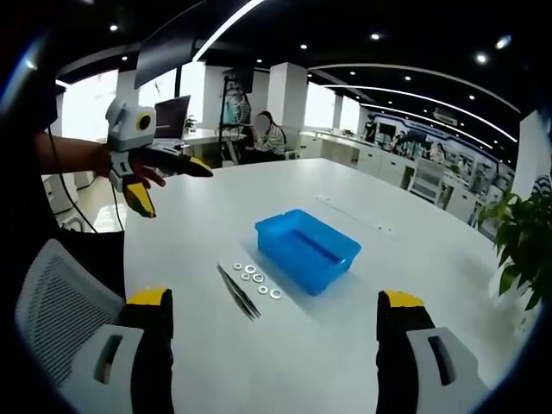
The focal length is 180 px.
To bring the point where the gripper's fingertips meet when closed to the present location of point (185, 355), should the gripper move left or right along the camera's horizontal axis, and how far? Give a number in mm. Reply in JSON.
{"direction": "left", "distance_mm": 115}

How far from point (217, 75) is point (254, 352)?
4747 mm

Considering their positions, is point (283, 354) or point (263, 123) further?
point (263, 123)

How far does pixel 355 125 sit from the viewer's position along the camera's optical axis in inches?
215.07

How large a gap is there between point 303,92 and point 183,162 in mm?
4513

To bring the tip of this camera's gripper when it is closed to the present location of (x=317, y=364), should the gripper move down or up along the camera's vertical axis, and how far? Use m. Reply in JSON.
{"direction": "down", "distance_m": 0.126}

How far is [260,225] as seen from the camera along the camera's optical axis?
0.341 meters

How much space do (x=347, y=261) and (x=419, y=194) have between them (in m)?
2.364

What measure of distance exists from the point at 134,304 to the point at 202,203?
453 mm

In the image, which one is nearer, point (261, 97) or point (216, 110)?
point (216, 110)

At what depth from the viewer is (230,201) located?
52.2cm

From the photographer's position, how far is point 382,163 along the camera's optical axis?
2.206 m

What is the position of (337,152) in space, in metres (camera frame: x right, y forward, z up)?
(1.142, 3.181, 1.108)

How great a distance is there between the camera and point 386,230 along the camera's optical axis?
1.475 feet

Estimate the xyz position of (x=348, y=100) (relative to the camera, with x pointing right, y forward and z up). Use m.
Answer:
(2.448, 5.042, 3.769)

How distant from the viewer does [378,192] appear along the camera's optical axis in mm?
731

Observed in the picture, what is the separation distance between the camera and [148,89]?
2.439 meters

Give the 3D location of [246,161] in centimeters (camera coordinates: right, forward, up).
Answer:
(-41.4, 237.5, 66.5)

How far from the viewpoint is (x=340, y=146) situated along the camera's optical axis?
3.131m

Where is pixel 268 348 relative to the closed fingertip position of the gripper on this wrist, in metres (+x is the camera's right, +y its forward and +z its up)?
(-0.014, 0.053, -0.109)

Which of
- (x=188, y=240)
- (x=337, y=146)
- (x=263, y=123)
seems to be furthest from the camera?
(x=337, y=146)

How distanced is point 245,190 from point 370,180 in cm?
68.5

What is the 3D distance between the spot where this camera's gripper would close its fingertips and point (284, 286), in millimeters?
162

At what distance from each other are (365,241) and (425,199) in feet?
7.257

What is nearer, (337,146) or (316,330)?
(316,330)

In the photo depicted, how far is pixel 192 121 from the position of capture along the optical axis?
2631 mm

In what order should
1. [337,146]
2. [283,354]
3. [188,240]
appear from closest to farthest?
[283,354] → [188,240] → [337,146]
